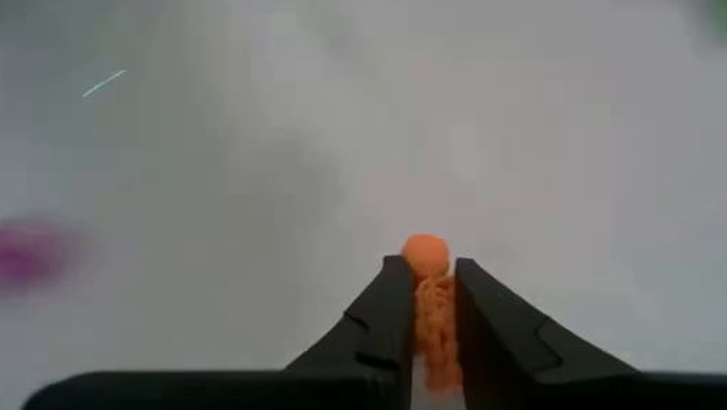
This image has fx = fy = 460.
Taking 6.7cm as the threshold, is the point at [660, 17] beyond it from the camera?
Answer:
yes
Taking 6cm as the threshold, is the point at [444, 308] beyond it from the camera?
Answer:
yes
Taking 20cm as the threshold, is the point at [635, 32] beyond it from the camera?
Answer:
no
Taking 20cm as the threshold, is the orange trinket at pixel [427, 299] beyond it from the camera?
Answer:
no
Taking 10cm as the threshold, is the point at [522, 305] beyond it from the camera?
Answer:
no
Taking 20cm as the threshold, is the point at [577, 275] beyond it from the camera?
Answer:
no
